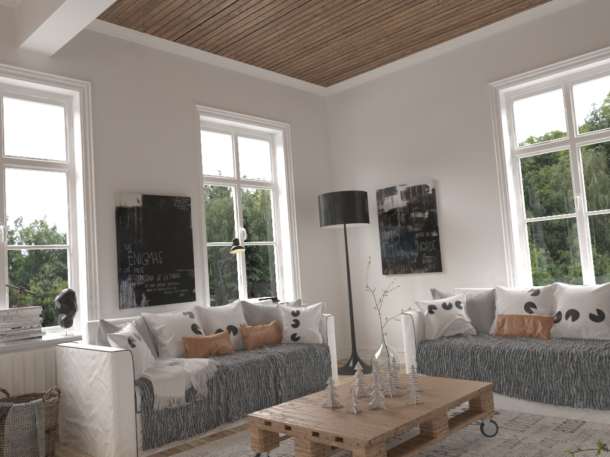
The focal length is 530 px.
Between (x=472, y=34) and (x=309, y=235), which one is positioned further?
(x=309, y=235)

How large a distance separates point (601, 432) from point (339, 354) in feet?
10.5

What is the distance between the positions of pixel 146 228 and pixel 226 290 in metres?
1.15

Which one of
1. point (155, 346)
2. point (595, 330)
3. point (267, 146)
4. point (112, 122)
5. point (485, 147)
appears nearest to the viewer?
point (595, 330)

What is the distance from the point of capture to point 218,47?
15.8ft

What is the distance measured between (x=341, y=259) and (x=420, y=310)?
193 centimetres

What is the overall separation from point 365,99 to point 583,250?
2685 mm

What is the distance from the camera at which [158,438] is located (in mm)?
3125

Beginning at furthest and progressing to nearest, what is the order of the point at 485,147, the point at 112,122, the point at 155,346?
1. the point at 485,147
2. the point at 112,122
3. the point at 155,346

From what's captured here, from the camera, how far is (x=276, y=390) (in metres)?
3.81

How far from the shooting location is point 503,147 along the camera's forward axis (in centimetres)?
474

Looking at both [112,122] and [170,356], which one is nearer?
[170,356]

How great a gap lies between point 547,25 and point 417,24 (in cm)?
107

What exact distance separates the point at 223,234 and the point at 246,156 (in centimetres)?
88

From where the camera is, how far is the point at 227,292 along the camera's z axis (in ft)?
16.8

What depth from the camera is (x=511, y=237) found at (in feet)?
15.3

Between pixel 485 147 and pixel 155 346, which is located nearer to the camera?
pixel 155 346

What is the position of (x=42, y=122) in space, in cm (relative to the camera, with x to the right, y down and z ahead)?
(-200, -81, 403)

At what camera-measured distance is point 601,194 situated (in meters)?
4.35

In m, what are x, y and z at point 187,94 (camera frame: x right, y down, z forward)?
(-1.06, -1.21, 4.77)

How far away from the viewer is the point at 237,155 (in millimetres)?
5340

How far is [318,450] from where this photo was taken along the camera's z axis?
243 cm

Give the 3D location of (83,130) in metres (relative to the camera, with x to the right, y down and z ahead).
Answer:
(-1.71, -0.76, 4.06)
